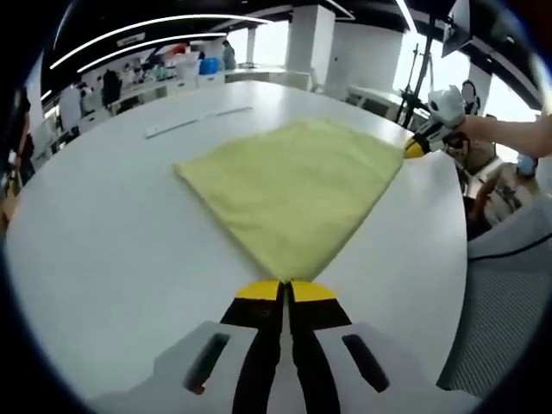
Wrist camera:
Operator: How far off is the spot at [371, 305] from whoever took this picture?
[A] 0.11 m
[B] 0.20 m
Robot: A
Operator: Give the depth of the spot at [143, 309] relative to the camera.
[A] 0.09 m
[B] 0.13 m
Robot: A
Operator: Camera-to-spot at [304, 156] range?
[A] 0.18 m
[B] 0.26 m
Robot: B
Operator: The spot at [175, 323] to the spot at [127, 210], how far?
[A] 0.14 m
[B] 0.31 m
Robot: A
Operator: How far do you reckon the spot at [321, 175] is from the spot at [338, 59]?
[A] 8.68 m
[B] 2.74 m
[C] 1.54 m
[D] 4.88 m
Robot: D
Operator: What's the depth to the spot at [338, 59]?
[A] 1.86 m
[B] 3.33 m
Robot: B
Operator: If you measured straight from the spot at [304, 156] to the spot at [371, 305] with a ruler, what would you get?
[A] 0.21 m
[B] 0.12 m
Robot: A
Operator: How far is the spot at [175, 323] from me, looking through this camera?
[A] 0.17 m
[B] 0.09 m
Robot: B
